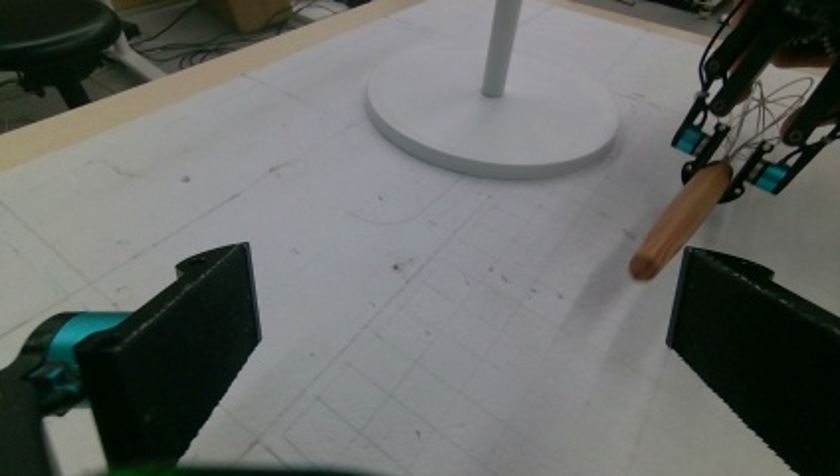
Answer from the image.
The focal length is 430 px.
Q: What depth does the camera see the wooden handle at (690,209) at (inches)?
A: 8.9 inches
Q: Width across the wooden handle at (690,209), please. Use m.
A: 0.018 meters
